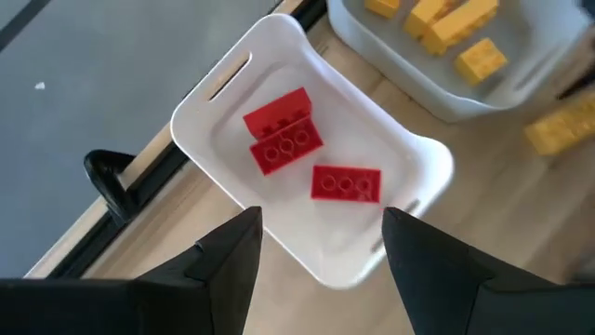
If you were aiming the camera, would you swing it left or right to put the yellow block at column 480, row 60 dead centre? Format: JSON -> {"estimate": "right"}
Suppose the yellow block at column 480, row 60 stays put and the red block at column 346, row 184 is blown toward it. Would the red block at column 346, row 184 drift to the right in the photo? Format: JSON -> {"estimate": "yes"}
Starting a slow upward pan at the bottom of the picture, which would a viewer see before the other: the red block at column 346, row 184 or the yellow block at column 480, row 60? Format: JSON -> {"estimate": "the red block"}
